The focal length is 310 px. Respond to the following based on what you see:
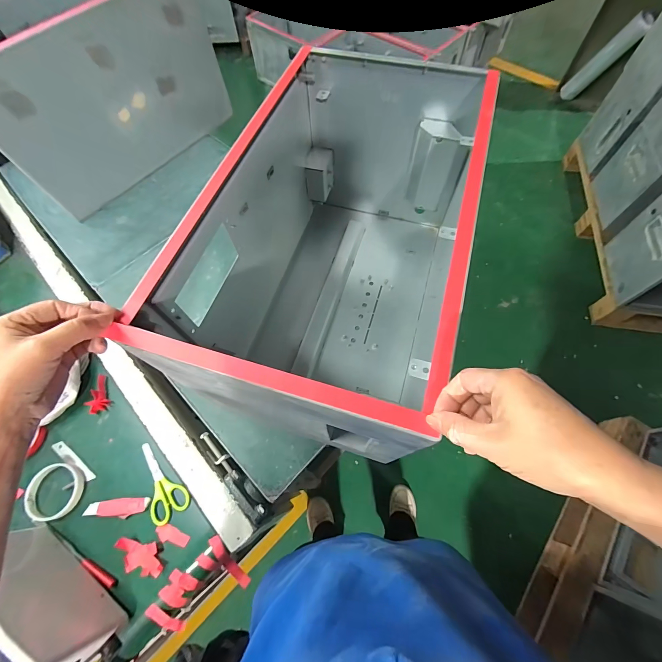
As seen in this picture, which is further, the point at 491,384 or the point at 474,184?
the point at 474,184

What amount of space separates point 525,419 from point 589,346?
5.185ft

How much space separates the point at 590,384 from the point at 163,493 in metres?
1.650

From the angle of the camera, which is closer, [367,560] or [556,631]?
[367,560]

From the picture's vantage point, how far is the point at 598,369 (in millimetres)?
1355

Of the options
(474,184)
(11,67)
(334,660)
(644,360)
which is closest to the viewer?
(334,660)

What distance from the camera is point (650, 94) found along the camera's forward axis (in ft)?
4.186

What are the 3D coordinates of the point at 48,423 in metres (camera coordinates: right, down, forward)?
(-0.500, 0.165, 0.556)

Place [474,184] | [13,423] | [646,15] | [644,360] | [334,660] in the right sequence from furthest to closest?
[646,15]
[644,360]
[474,184]
[13,423]
[334,660]

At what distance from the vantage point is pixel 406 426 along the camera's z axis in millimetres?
244

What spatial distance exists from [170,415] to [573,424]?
0.577 meters

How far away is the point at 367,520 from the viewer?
109.9cm

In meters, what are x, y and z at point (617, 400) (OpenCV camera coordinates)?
(1.162, 0.281, 1.271)

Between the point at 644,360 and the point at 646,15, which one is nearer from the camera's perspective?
the point at 644,360

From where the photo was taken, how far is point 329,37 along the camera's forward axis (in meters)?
1.758

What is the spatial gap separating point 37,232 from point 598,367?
2.015 metres

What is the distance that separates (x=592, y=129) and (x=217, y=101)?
1823mm

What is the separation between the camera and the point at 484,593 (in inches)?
13.97

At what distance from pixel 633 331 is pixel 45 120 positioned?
199.3cm

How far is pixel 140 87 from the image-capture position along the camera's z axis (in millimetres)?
720

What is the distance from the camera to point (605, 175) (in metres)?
1.447

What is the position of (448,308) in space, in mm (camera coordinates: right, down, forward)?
(106, -20, 285)

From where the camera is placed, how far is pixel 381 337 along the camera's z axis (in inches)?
24.23
